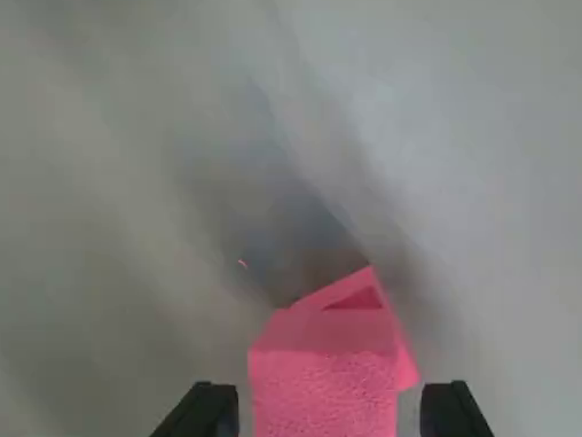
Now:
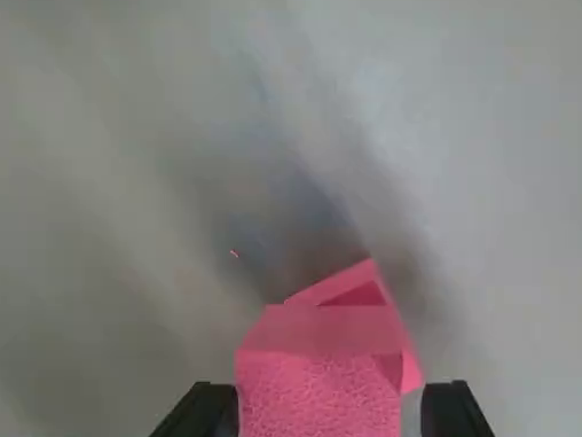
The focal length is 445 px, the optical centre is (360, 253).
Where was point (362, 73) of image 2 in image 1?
[361, 91]
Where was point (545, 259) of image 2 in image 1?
[535, 265]
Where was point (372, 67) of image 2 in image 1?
[370, 84]
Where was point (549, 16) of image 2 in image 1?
[536, 37]
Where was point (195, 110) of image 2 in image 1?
[203, 125]
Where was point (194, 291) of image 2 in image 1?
[201, 296]
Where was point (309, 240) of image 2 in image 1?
[311, 247]
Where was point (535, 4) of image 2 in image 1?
[523, 26]
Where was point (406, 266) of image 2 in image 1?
[402, 272]
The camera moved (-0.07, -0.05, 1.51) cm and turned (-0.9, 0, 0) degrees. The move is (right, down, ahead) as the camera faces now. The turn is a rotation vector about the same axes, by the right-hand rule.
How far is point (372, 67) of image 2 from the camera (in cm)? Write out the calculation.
Same point in image 1: (370, 84)
Lens distortion: small
With the camera's turn undone = (370, 84) rotated by (0.9, 0, 0) degrees = (370, 76)
Shift in y = 76 - 67 = 9 px, too small to triangulate
Depth by eye ≈ 25.4 cm
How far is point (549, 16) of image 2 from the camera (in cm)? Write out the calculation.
Same point in image 1: (536, 37)
Lens distortion: small
With the camera's turn undone = (536, 37) rotated by (0.9, 0, 0) degrees = (537, 28)
Shift in x = 537 - 549 = -12 px
Pixels from centre = 537 - 360 = 177 px
Depth = (focal length · move right - pixels from centre · move ahead) / shift = (445 · (-0.07) - 177 · 1.51) / (-12) = (-31.15 - 267.27) / (-12) = -298.42 / (-12) = 24.9 cm
